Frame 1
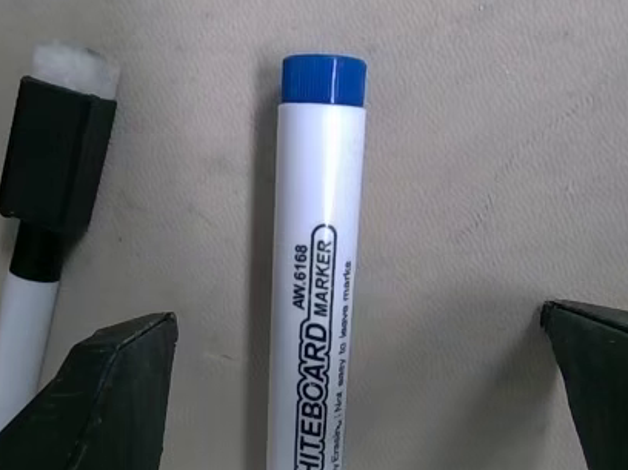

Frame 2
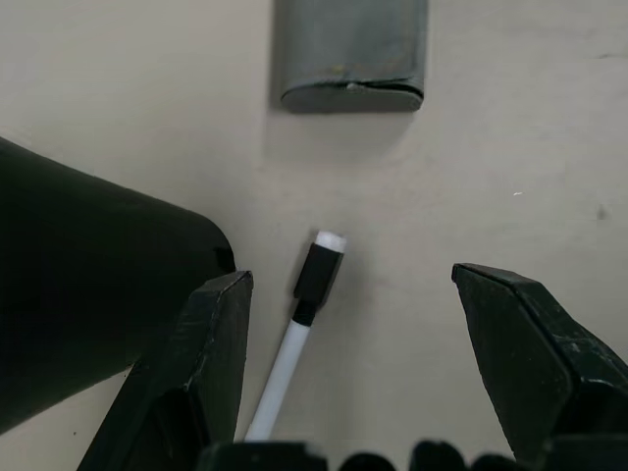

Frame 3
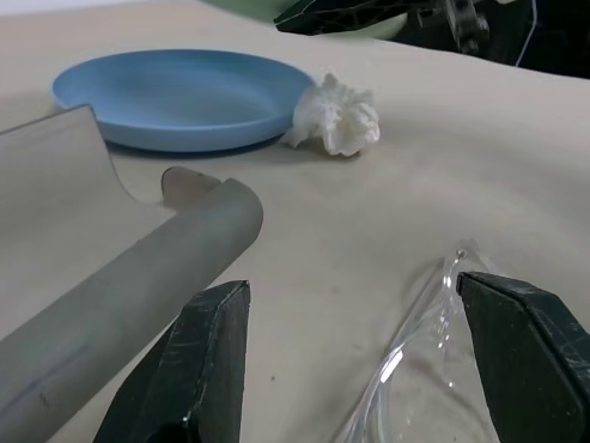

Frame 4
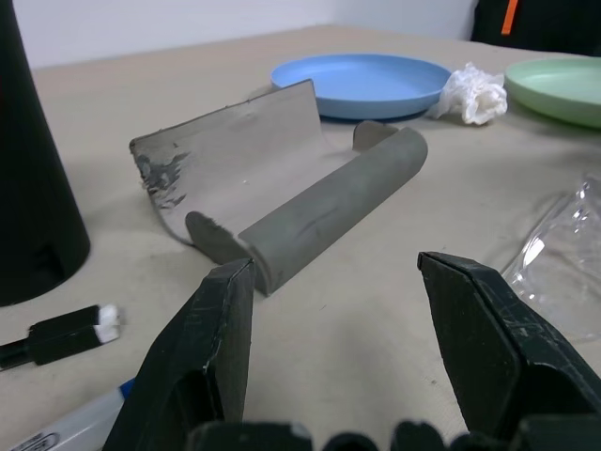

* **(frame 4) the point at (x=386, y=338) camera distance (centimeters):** 14.9
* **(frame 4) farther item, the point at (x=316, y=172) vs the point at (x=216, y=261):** point at (x=316, y=172)
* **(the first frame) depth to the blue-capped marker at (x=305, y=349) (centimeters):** 9.8
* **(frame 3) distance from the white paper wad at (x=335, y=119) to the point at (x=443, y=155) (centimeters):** 8.3
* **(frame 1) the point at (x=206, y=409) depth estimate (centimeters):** 11.7
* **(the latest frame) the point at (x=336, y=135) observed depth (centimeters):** 31.0
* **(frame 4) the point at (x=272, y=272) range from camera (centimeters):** 15.7
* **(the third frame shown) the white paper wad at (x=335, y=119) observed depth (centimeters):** 30.1
